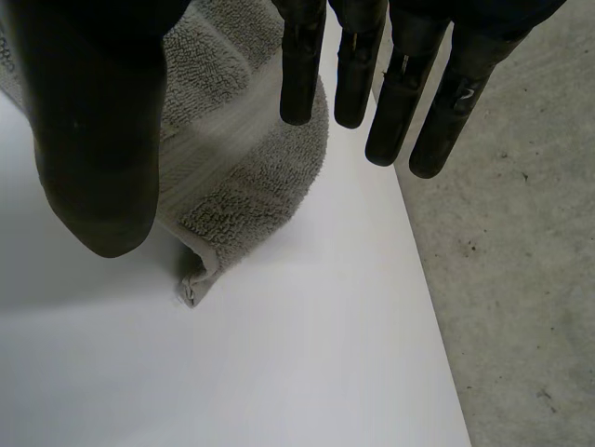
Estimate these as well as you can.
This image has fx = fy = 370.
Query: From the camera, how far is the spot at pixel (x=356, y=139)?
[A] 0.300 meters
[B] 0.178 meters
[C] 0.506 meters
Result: [C] 0.506 meters
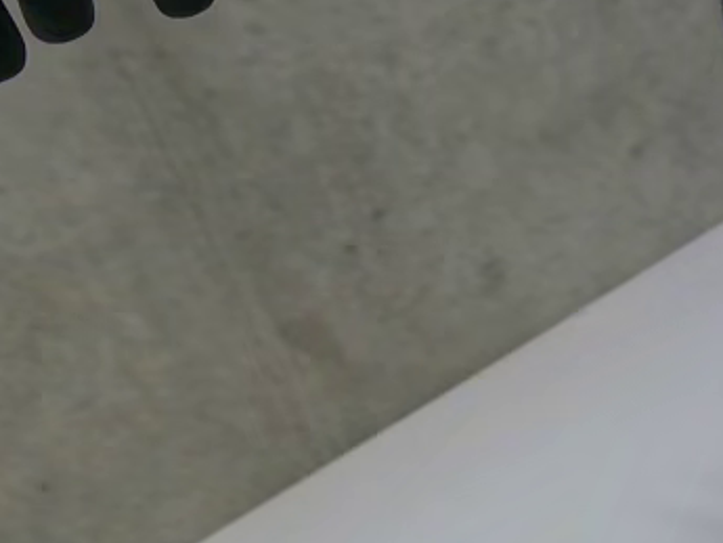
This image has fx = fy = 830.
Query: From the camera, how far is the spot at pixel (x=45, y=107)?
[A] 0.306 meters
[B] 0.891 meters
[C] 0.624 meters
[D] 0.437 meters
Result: [C] 0.624 meters
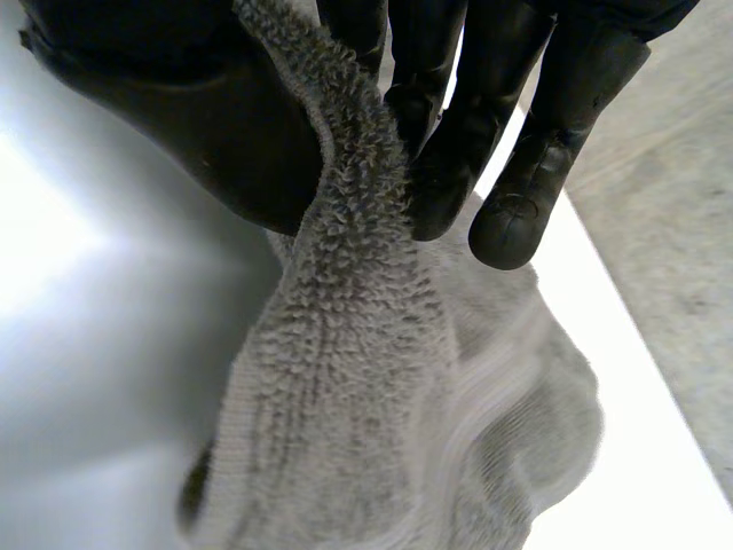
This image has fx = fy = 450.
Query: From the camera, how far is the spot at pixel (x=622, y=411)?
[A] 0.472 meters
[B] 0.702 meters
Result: [A] 0.472 meters
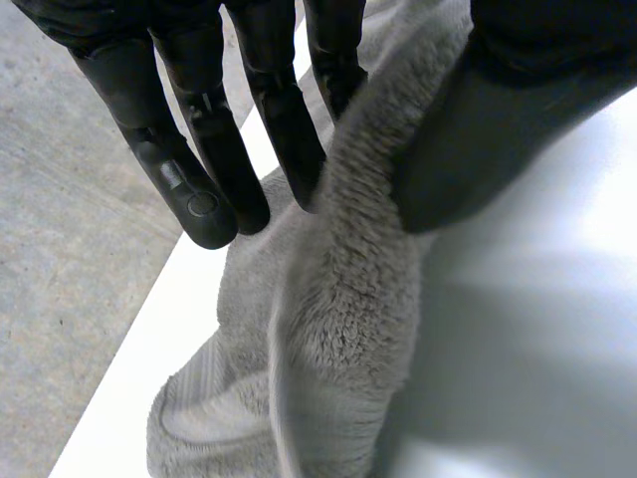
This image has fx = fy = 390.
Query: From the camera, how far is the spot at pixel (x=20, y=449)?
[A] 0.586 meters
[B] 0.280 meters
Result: [A] 0.586 meters
